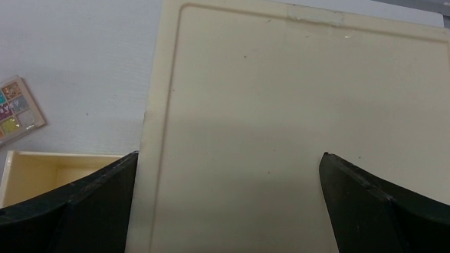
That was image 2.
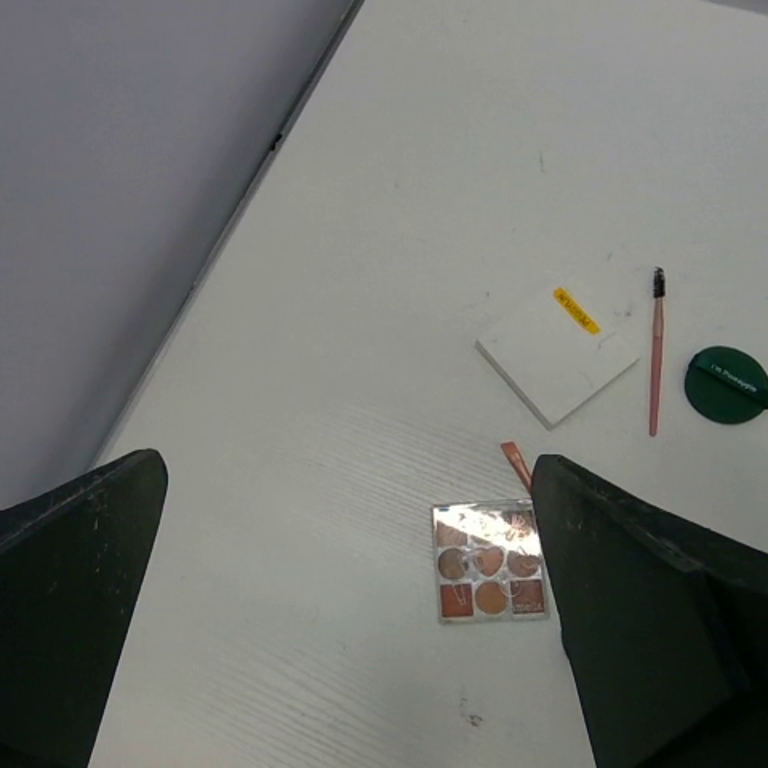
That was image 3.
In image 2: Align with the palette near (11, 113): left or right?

Left.

